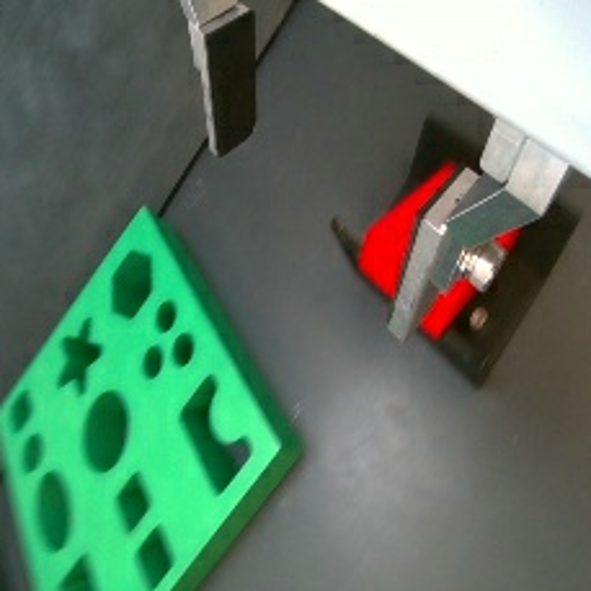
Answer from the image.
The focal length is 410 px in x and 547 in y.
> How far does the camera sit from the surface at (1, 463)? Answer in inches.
~17.4 in
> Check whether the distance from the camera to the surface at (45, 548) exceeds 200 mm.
yes
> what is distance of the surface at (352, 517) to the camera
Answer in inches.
~12.1 in
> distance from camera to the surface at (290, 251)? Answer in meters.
~0.377 m
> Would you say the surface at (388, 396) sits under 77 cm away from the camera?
yes
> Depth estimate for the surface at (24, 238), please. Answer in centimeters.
~40.7 cm
